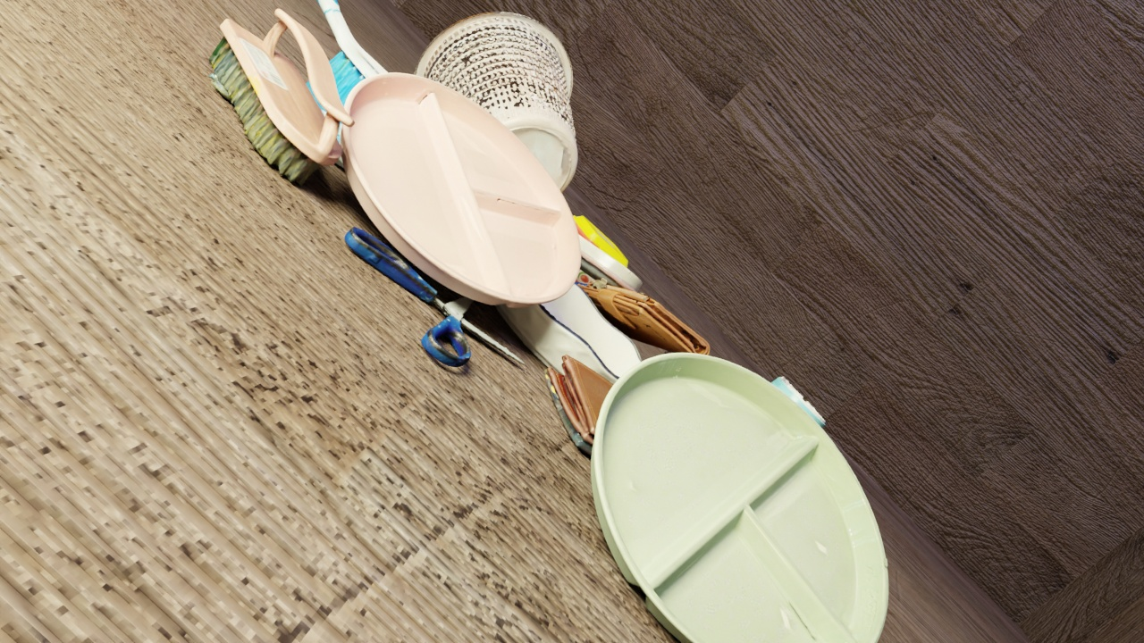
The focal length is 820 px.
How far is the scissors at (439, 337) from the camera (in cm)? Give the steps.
Opposite edges: (346, 232), (524, 365)
Real size across the line of sight ≈ 15.6 cm
Apparent size = √((524 - 346)² + (365 - 232)²) = 222 px
Depth = focal length · real size / apparent size = 820 · 15.6 / 222 = 57.6 cm
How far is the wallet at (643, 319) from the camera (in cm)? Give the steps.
Opposite edges: (578, 284), (710, 350)
Real size across the line of sight ≈ 15.8 cm
Apparent size = √((710 - 578)² + (350 - 284)²) = 148 px
Depth = focal length · real size / apparent size = 820 · 15.8 / 148 = 87.5 cm
